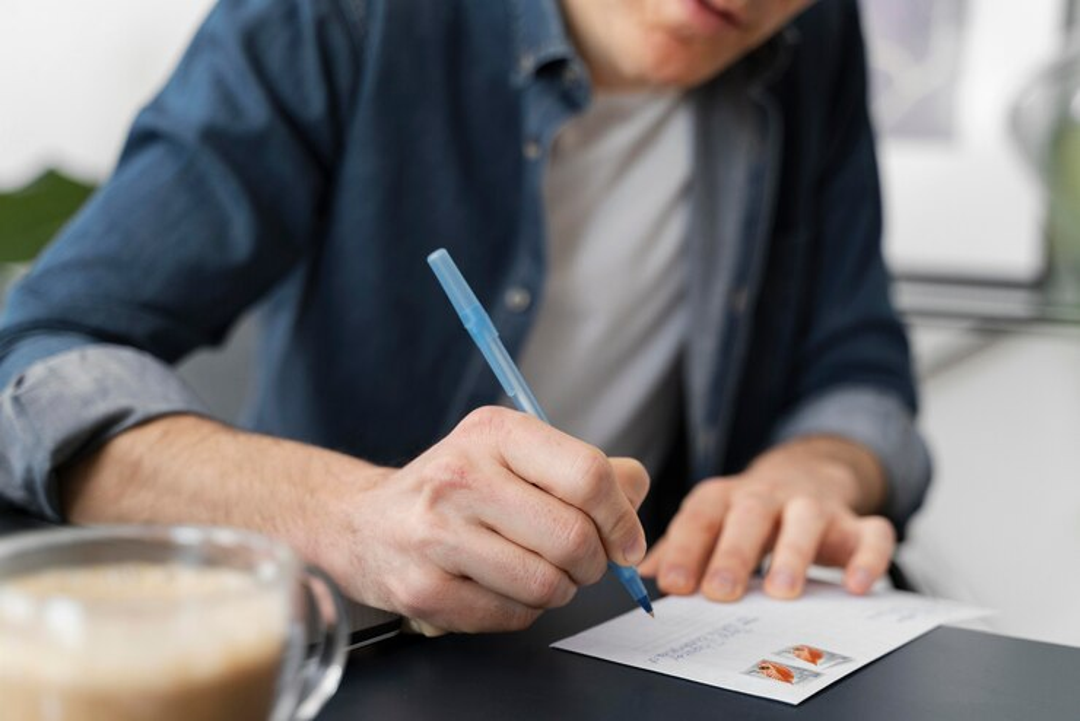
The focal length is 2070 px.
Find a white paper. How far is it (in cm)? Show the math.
Location: (768, 637)
Edges: (552, 645), (984, 613)
Size in the image = sqrt((984 - 552)^2 + (645 - 613)^2) = 433 px
Real size ≈ 15.4 cm
Depth = focal length * real size / size in the image = 2070 * 15.4 / 433 = 73.6 cm
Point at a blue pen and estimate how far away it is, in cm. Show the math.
Location: (510, 377)
Edges: (437, 251), (650, 613)
Size in the image = sqrt((650 - 437)^2 + (613 - 251)^2) = 420 px
Real size ≈ 14.7 cm
Depth = focal length * real size / size in the image = 2070 * 14.7 / 420 = 72.5 cm
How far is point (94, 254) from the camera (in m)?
0.922
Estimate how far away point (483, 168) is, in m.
1.071
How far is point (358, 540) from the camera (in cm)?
73.2
